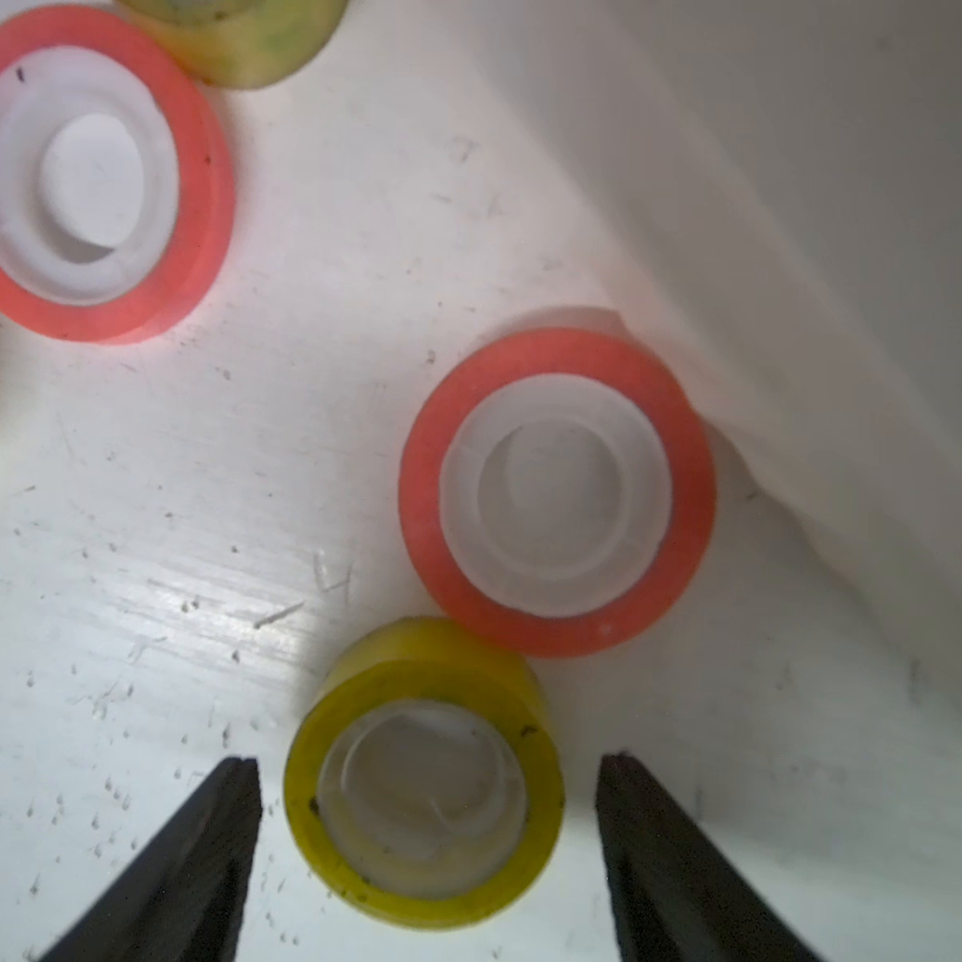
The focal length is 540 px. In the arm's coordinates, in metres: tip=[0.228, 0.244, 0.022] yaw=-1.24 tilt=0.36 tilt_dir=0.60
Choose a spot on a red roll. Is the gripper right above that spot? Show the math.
Red roll: pixel (558, 491)
Going straight down, the gripper lands at: (433, 733)
Error right in the image ≈ 0.023 m
Error up in the image ≈ 0.047 m
Image right, in the arm's axes = (cos(yaw), sin(yaw)) = (cos(-1.24), sin(-1.24)) = (0.325, -0.946)
Image up, in the arm's axes = (-sin(yaw), cos(yaw)) = (0.946, 0.325)
Move = error right * image right + error up * image up = 0.023 * (0.325, -0.946) + 0.047 * (0.946, 0.325) = (0.052, -0.006) m
Target = tip + move = (0.228, 0.244) + (0.052, -0.006) = (0.280, 0.238) m
Distance to move = sqrt(0.052^2 + (-0.006)^2) = 0.052 m
Lined up (within 0.02 m)? 0.052 >= 0.02, so no
